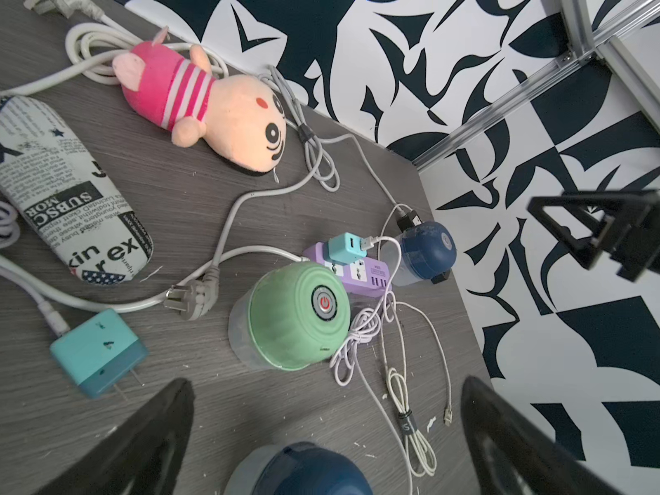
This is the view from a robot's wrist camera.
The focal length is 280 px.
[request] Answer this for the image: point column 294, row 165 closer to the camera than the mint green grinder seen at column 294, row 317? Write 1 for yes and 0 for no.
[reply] 0
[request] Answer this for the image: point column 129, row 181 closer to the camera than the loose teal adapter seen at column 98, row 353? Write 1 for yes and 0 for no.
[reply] 0
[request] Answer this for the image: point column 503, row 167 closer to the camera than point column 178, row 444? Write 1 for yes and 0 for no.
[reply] 0
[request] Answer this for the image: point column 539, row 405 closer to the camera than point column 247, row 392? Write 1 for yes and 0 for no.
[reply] 0
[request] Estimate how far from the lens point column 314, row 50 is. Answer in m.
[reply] Point column 314, row 50 sits about 0.489 m away.
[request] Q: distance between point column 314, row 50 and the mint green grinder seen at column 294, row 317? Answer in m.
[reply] Just about 0.472 m.
